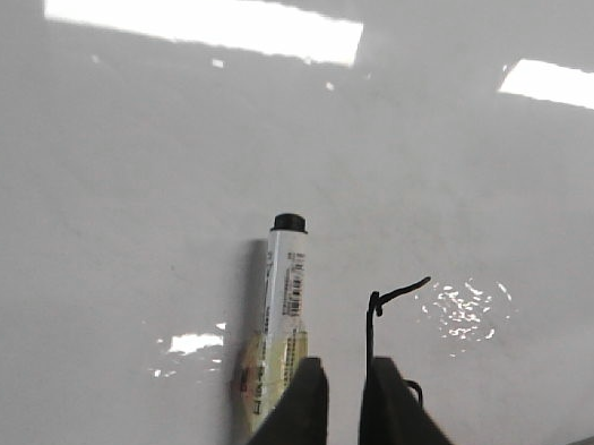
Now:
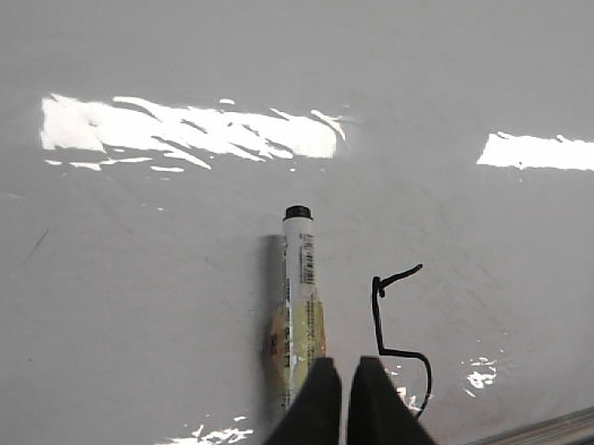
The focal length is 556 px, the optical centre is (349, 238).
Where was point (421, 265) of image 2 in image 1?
[429, 278]
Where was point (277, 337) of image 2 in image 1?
[249, 374]
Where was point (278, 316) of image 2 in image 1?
[253, 348]
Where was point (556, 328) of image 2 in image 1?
[567, 352]
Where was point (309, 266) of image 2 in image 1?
[295, 294]
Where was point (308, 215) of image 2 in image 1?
[301, 228]
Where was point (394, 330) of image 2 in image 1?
[388, 354]
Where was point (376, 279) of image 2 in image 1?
[374, 294]
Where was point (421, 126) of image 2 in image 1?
[451, 108]
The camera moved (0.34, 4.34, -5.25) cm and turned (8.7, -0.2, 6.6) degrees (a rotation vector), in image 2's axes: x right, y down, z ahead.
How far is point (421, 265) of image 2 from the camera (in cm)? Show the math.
Same point in image 1: (429, 278)
Lens distortion: small
Without the rotation = (429, 278) rotated by (-8.7, 0.2, -6.6) degrees = (442, 354)
Disparity in y = 354 − 265 = 89 px
Pixels from centre = 354 − 238 = 116 px
Depth = (focal length × move down − pixels from centre × move ahead) / disparity = (556 × 4.34 − 116 × (-5.25)) / 89 = (2413.04 − (-609)) / 89 = 3022.04 / 89 = 34.0 cm
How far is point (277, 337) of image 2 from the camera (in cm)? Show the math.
Same point in image 1: (249, 374)
Lens distortion: small
Without the rotation = (249, 374) rotated by (-8.7, 0.2, -6.6) degrees = (268, 479)
Disparity in y = 479 − 337 = 142 px
Pixels from centre = 479 − 238 = 241 px
Depth = (focal length × move down − pixels from centre × move ahead) / disparity = (556 × 4.34 − 241 × (-5.25)) / 142 = (2413.04 − (-1265.25)) / 142 = 3678.29 / 142 = 25.9 cm
